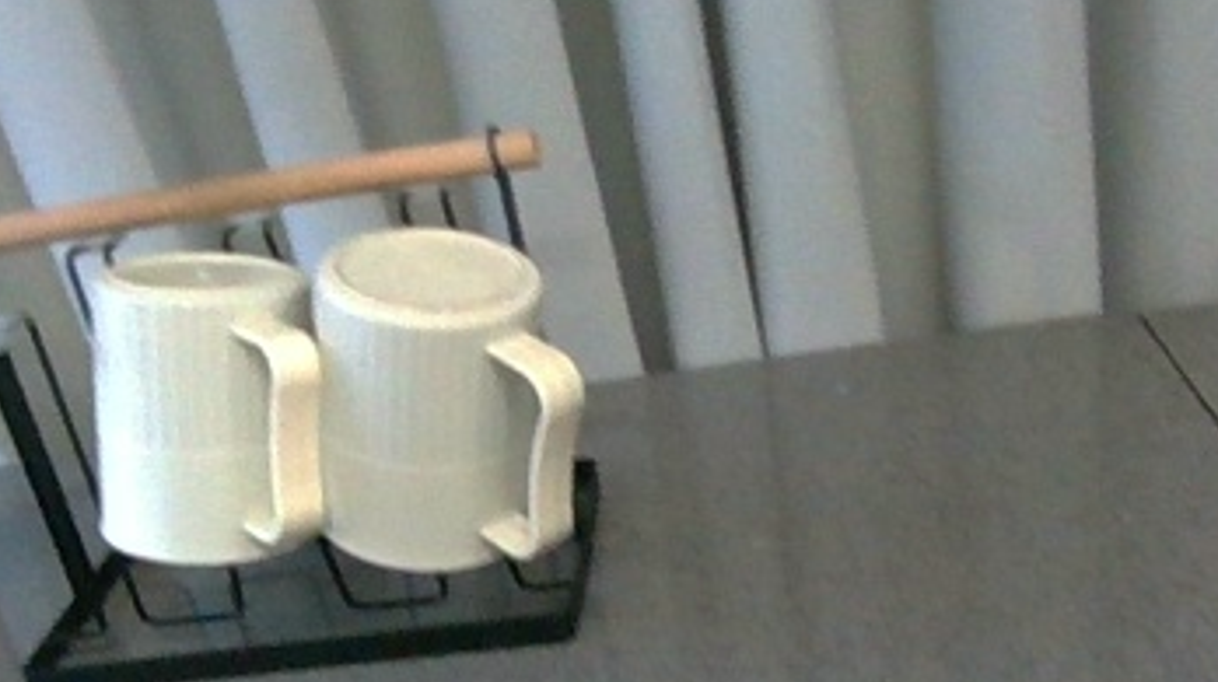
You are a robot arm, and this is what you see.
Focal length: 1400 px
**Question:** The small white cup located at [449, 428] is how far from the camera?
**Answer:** 46.2 cm

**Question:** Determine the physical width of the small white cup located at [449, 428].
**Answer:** 8.7 cm

